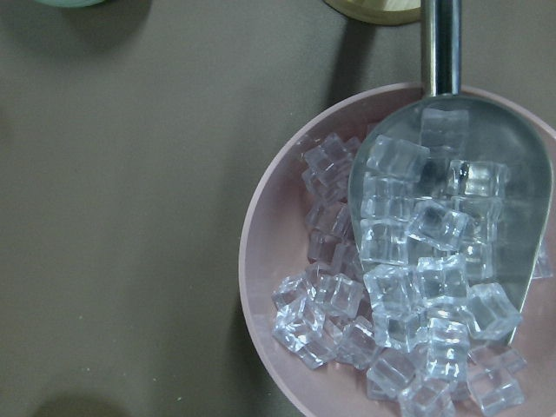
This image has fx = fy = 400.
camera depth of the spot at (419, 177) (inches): 8.7
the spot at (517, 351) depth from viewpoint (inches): 9.2
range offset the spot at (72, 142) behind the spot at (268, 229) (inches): 3.0
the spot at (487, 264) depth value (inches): 8.5
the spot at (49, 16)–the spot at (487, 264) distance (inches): 14.5
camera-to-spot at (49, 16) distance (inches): 12.8
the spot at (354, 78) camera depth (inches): 12.4
